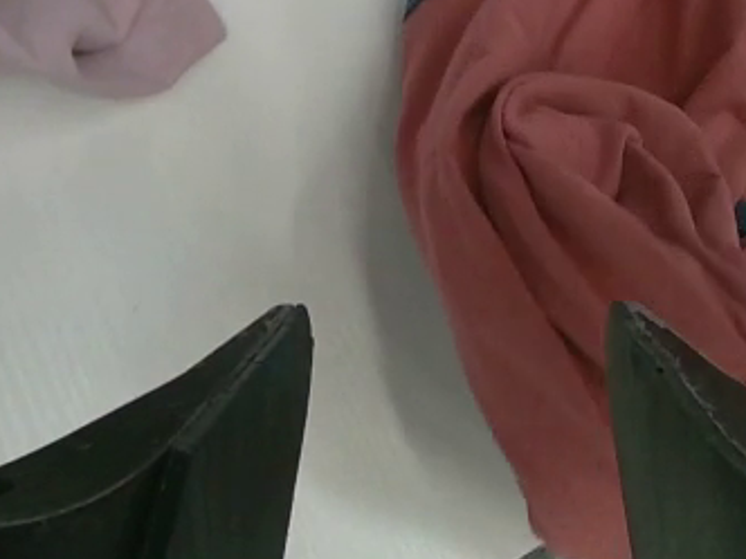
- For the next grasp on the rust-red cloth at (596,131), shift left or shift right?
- That's right.
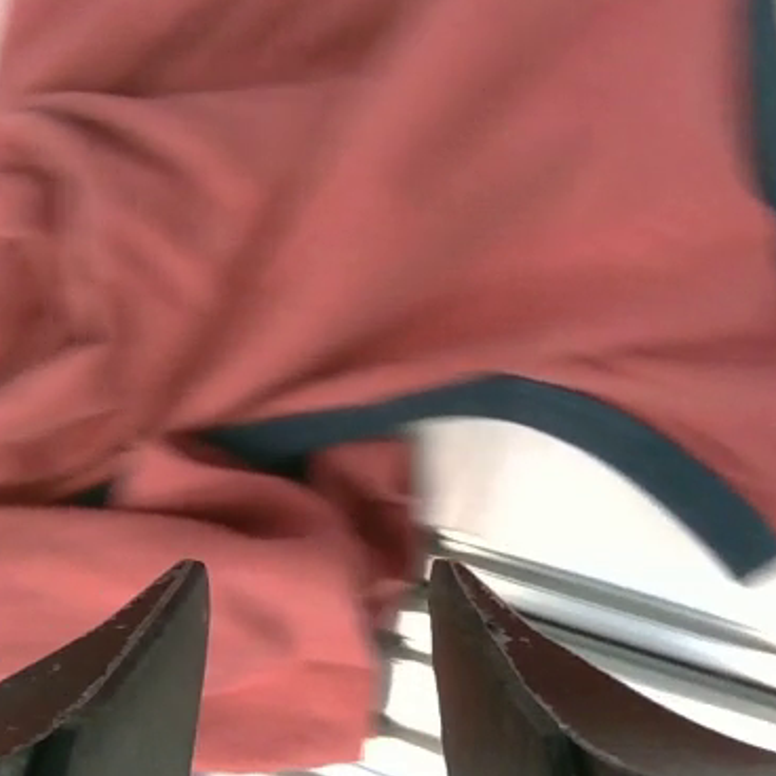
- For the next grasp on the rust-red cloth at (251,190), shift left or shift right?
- That's left.
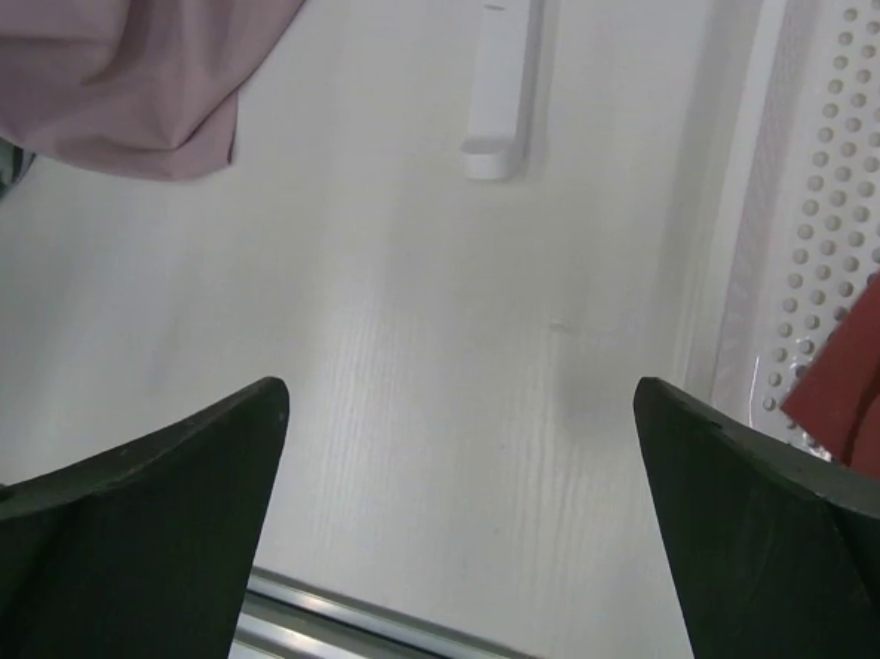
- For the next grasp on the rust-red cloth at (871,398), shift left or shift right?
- That's right.
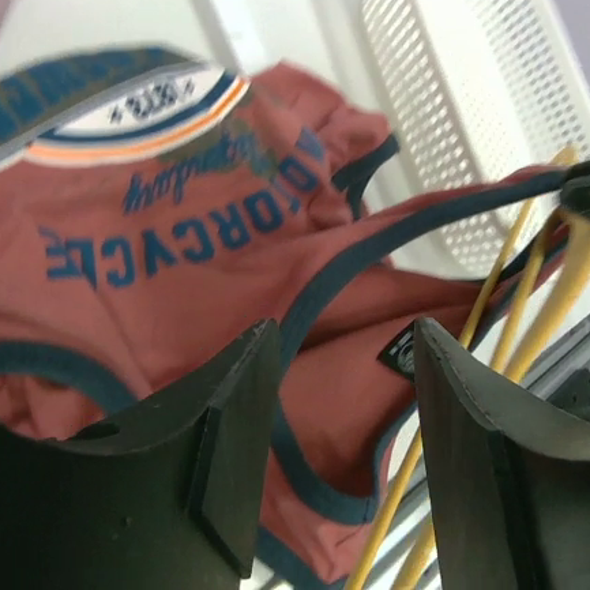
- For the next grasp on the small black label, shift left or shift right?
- That's right.
